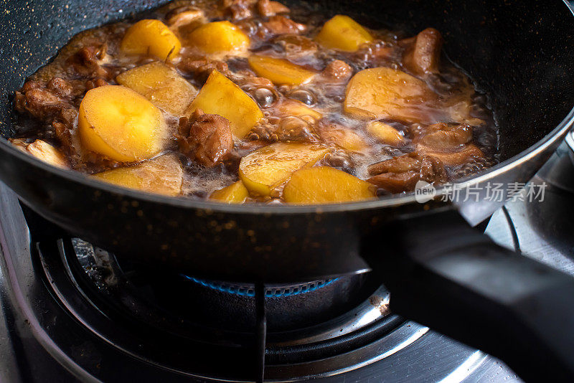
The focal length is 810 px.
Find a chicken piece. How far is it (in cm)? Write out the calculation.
Position in the image: (406, 172)
Edges: (367, 180), (443, 168)
Span in the image = √((443 − 367)² + (180 − 168)²) = 77 px
Physical span ≈ 4.1 cm
Depth = focal length × physical span / span in the image = 810 × 4.1 / 77 = 43.1 cm
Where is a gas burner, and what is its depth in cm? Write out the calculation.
Position in the image: (267, 290)
Edges: (183, 275), (336, 280)
Span in the image = √((336 − 183)² + (280 − 275)²) = 153 px
Physical span ≈ 8.2 cm
Depth = focal length × physical span / span in the image = 810 × 8.2 / 153 = 43.4 cm
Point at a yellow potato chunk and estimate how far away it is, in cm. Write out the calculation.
Position in the image: (148, 176)
Edges: (90, 176), (182, 175)
Span in the image = √((182 − 90)² + (176 − 175)²) = 92 px
Physical span ≈ 4.8 cm
Depth = focal length × physical span / span in the image = 810 × 4.8 / 92 = 42.3 cm
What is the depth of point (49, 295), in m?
0.423
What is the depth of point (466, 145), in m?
0.476
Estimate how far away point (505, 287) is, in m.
0.313
